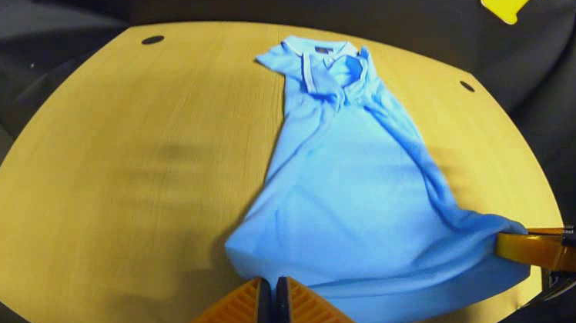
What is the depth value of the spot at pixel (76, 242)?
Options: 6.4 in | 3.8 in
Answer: 6.4 in
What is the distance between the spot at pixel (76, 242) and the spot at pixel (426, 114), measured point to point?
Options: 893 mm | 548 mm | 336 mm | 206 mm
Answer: 548 mm
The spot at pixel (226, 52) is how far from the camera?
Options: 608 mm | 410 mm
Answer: 410 mm
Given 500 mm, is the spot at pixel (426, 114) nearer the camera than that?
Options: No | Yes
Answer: Yes
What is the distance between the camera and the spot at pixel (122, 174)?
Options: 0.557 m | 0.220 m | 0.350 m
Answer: 0.220 m
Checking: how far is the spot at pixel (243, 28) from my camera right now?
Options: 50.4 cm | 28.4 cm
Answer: 50.4 cm
